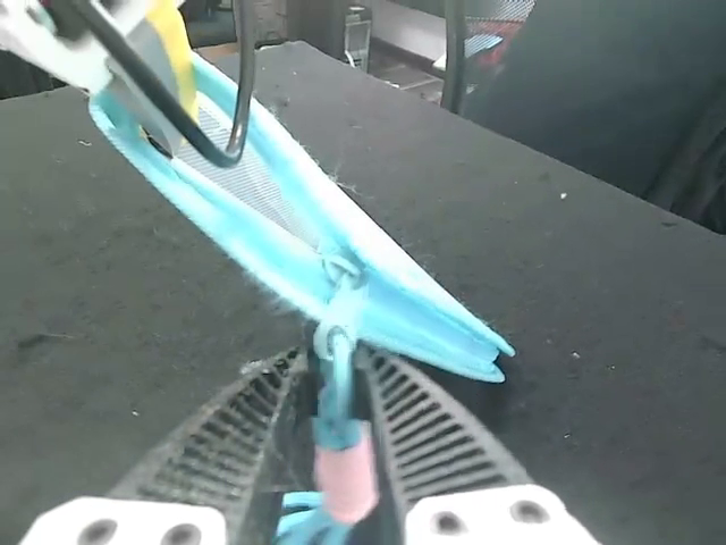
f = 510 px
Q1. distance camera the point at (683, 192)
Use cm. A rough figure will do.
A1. Its depth is about 60 cm.

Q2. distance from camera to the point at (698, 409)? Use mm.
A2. Approximately 275 mm.

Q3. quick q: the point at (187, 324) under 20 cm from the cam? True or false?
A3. false

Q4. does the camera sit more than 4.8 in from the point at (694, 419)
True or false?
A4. true

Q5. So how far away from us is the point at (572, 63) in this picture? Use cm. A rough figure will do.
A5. The camera is 62 cm from the point at (572, 63).

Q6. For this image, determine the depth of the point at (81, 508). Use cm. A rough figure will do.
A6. 8 cm.

